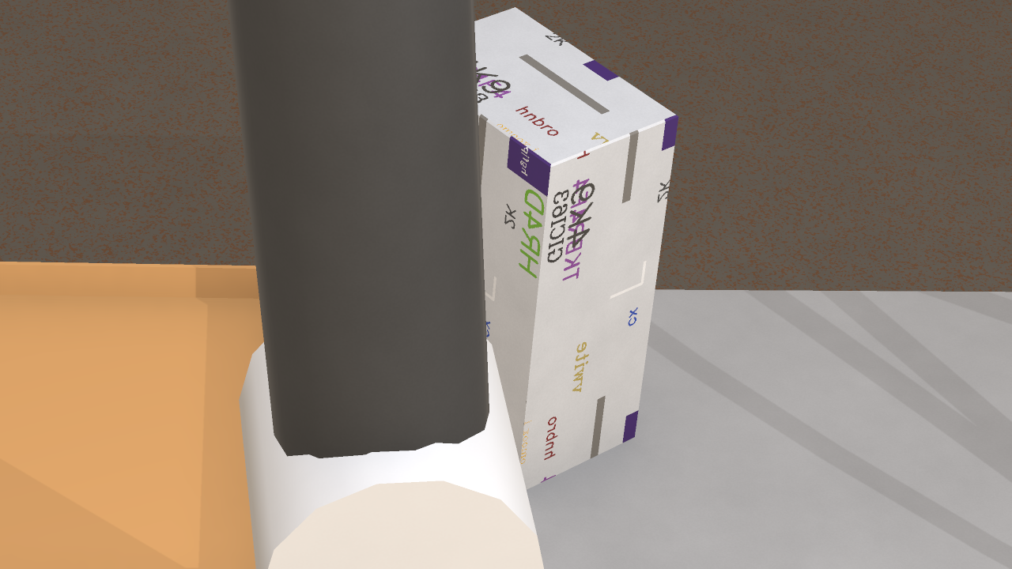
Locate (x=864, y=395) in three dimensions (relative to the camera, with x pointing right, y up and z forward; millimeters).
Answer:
(162, -50, 1120)

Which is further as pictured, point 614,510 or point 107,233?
point 107,233

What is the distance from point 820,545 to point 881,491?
48mm

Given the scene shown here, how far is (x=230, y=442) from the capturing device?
41.55 inches

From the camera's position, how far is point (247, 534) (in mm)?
1009

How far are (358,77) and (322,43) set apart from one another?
0.048ft

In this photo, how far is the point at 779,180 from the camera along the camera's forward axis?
2.79 m

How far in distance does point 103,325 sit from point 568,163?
269mm

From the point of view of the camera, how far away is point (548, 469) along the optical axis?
1051mm

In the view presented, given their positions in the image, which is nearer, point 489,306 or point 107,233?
point 489,306

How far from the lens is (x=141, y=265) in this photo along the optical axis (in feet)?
3.69

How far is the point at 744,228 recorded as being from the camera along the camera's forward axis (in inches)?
106.76

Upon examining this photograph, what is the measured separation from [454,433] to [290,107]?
135mm

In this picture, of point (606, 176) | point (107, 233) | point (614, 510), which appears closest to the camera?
point (606, 176)

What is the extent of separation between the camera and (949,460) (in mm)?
1087

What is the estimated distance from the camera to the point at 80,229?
2.62 metres

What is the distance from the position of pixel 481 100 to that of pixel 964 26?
2227mm

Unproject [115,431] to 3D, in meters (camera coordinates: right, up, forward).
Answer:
(-0.167, -0.063, 1.055)

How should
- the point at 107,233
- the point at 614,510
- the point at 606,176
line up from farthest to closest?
the point at 107,233
the point at 614,510
the point at 606,176

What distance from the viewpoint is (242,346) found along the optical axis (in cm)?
111.0

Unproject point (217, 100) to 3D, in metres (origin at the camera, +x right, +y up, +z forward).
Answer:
(-0.331, 0.211, 2.842)

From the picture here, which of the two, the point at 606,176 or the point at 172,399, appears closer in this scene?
the point at 606,176

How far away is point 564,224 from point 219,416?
194 millimetres
